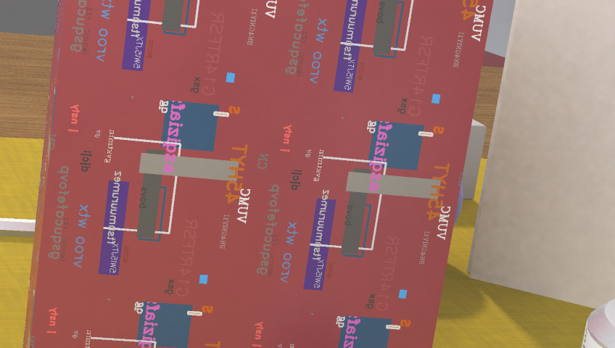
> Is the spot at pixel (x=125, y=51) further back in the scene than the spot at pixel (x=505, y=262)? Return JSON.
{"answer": false}
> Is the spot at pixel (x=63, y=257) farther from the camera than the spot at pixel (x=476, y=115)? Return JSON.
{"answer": false}
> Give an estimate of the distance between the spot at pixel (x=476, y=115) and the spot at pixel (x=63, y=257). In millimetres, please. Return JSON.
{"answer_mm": 4318}
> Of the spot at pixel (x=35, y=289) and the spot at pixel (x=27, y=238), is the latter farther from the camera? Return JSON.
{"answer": true}
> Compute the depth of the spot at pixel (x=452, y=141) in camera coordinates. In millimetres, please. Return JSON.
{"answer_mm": 600}
